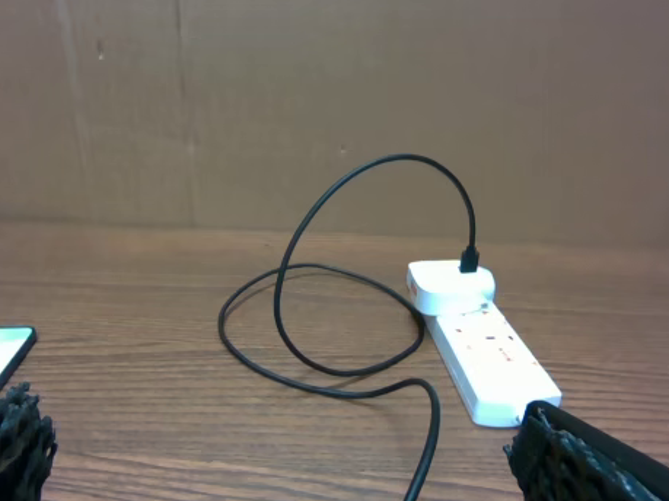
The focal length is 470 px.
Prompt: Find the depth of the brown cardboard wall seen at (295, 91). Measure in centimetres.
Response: That's 55.3 cm.

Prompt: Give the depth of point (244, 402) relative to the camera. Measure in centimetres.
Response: That's 34.4 cm.

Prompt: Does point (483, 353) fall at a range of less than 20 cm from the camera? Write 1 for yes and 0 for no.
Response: 0

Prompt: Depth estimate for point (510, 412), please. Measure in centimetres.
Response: Approximately 33.3 cm.

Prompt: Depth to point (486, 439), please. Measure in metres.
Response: Roughly 0.329 m from the viewpoint.

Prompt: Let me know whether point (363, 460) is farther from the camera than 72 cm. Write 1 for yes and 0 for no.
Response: 0

